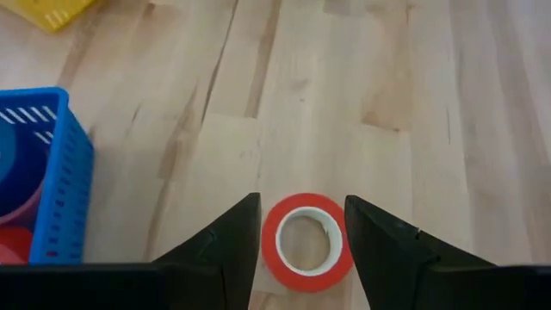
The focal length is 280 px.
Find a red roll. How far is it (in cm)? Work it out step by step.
Location: (308, 205)
Endpoints: (295, 195), (314, 292)
Apparent size = sqrt((314 - 295)**2 + (292 - 195)**2) = 99 px
Physical size ~ 6.7 cm
Distance = focal length * physical size / apparent size = 280 * 6.7 / 99 = 18.9 cm
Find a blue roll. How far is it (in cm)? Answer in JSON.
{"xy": [21, 154], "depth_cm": 17.5}
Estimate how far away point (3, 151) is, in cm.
16.6
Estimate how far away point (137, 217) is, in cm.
20.4
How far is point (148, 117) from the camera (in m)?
0.238
